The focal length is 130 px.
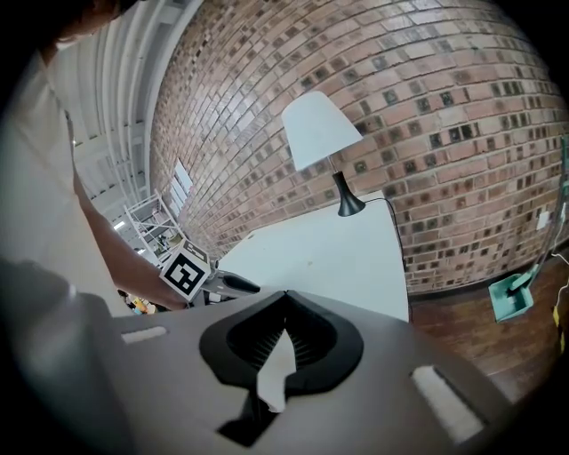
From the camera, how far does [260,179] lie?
2.214 feet

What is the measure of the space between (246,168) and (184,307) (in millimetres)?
674

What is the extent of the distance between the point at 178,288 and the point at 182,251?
60mm

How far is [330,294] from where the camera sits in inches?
8.05

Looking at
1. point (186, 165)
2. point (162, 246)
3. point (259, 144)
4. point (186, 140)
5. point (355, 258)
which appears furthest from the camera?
point (162, 246)

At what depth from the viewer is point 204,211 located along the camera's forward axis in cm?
119.2

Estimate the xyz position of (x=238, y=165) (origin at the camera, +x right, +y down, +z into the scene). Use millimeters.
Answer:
(-266, -343, 694)

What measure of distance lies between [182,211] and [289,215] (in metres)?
1.616

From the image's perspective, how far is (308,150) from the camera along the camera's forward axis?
0.313 m

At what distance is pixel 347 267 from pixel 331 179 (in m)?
0.390

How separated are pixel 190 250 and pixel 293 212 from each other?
1.793ft

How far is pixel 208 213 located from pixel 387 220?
1.327 meters

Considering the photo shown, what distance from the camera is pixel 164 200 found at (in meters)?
1.793

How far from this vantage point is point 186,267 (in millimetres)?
174

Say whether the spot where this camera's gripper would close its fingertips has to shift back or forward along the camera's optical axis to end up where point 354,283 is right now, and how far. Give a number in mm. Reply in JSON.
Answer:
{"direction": "forward", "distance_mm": 92}

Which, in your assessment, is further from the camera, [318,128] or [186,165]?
[186,165]

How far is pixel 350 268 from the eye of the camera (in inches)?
9.00

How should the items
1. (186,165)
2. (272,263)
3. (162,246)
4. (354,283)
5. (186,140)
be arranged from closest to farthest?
(354,283) < (272,263) < (186,140) < (186,165) < (162,246)

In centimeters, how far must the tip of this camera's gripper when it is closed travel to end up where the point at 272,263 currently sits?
30.2

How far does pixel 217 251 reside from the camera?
5.189 ft

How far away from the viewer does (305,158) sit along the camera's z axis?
1.098 ft

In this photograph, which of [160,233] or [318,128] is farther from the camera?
[160,233]

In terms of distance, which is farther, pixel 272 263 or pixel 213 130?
pixel 213 130

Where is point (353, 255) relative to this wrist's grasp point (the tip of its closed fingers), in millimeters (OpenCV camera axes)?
(143, 5, 147)

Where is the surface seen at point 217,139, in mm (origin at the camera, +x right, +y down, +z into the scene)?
(-404, -511, 659)

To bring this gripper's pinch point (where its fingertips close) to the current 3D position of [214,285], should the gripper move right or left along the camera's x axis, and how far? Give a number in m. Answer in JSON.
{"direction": "left", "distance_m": 0.118}

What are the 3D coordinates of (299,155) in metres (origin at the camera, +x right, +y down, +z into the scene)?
(0.036, -0.202, 0.351)
